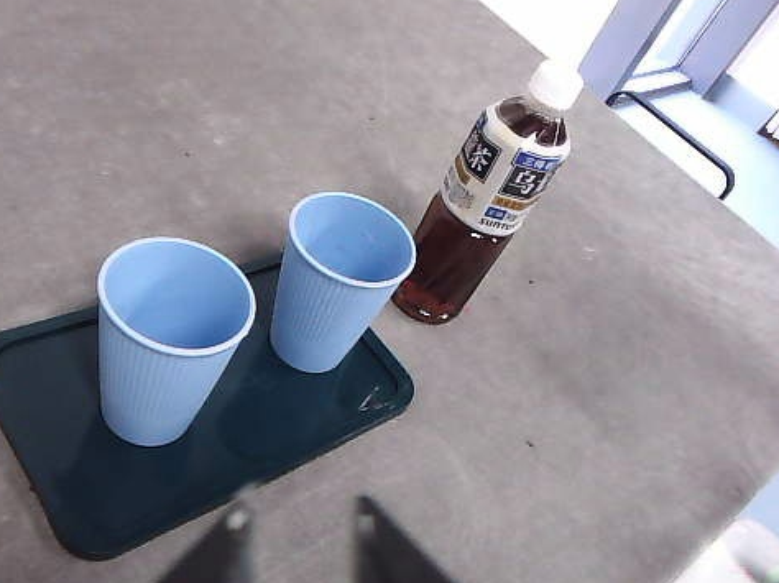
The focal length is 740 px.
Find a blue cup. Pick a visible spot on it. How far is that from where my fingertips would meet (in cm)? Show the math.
Where the fingertips would meet: pixel (310, 521), depth ~ 12.3 cm
Blue cup: pixel (178, 304), depth ~ 44.5 cm
Ahead = object depth - fingertip depth = 44.5 - 12.3 = 32.2 cm
Right of the fingertips ~ -7.7 cm
Down from the fingertips ~ -5.2 cm
Total distance = sqrt(ahead**2 + right**2 + down**2) = sqrt(32.2**2 + (-7.7)**2 + (-5.2)**2) = 33.5 cm
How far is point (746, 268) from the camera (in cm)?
81.3
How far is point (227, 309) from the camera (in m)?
0.424
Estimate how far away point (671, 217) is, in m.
0.837
